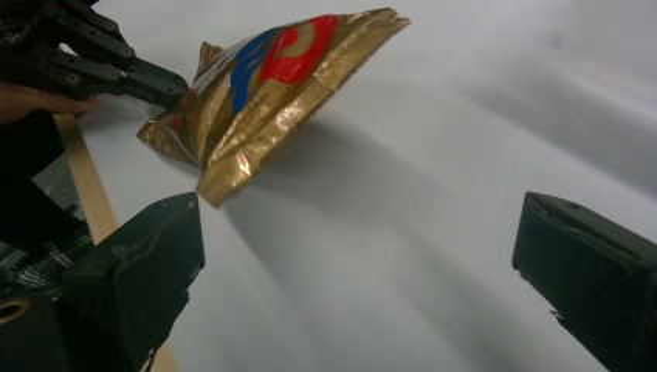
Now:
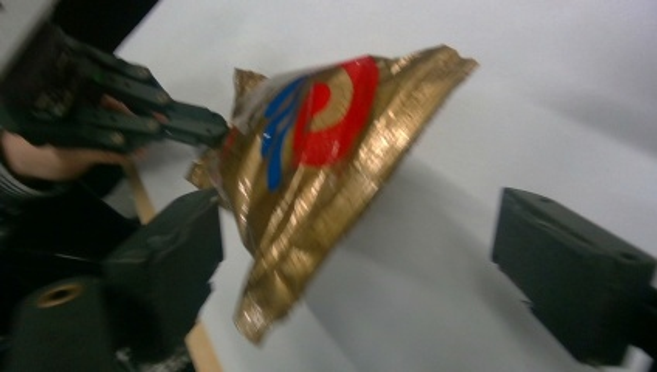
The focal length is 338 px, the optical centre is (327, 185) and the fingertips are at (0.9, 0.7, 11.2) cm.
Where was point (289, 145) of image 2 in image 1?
[256, 77]
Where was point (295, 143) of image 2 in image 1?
[262, 73]
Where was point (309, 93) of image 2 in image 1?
[280, 36]
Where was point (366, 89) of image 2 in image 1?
[326, 32]
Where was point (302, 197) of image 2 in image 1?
[264, 103]
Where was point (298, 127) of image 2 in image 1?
[267, 61]
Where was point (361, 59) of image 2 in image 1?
[324, 16]
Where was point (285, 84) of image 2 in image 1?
[258, 35]
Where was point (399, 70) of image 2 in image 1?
[352, 21]
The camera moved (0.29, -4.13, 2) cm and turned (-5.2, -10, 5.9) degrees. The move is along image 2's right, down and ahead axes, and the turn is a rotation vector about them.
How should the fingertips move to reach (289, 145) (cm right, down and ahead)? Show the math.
Same point in image 1: (256, 77)
Lens distortion: small
With the camera's turn undone = (256, 77) rotated by (5.2, 10, -5.9) degrees = (302, 50)
Disparity in y = 50 - 145 = -95 px
Pixels from centre = 50 - 185 = -135 px
Depth = (focal length * move down - pixels from centre * move ahead) / disparity = (338 * (-4.13) - (-135) * 2) / (-95) = (-1395.94 - (-270)) / (-95) = -1125.94 / (-95) = 11.9 cm
Right of the camera = (x - centre x) * depth / focal length = (289 - 327) * 11.9 / 338 = -1.3 cm
Down from the camera = (y - centre y) * depth / focal length = (145 - 185) * 11.9 / 338 = -1.4 cm
Offset = (right, down, depth) - fingertips = (-1.3, -1.4, 11.9) - (0.9, 0.7, 11.2) = (-2.2, -2.1, 0.7) cm
Between the fingers? maybe
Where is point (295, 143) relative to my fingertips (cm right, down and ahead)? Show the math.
Same point in image 1: (262, 73)
Lens distortion: small
With the camera's turn undone = (262, 73) rotated by (5.2, 10, -5.9) degrees = (308, 45)
Disparity in y = 45 - 143 = -98 px
Pixels from centre = 45 - 185 = -140 px
Depth = (focal length * move down - pixels from centre * move ahead) / disparity = (338 * (-4.13) - (-140) * 2) / (-98) = (-1395.94 - (-280)) / (-98) = -1115.94 / (-98) = 11.4 cm
Right of the camera = (x - centre x) * depth / focal length = (295 - 327) * 11.4 / 338 = -1.1 cm
Down from the camera = (y - centre y) * depth / focal length = (143 - 185) * 11.4 / 338 = -1.4 cm
Offset = (right, down, depth) - fingertips = (-1.1, -1.4, 11.4) - (0.9, 0.7, 11.2) = (-2.0, -2.1, 0.2) cm
Between the fingers? no
